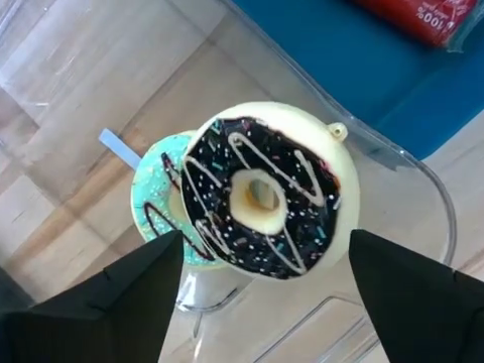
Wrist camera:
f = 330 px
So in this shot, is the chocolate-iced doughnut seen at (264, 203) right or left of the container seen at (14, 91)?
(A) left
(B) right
(B) right
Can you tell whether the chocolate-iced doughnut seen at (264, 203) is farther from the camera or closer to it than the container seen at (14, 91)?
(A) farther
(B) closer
(B) closer
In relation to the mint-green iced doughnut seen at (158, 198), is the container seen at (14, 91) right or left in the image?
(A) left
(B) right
(A) left
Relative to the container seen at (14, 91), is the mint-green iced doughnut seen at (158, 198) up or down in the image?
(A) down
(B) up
(A) down
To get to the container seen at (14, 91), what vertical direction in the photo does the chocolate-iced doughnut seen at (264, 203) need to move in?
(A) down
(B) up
(B) up
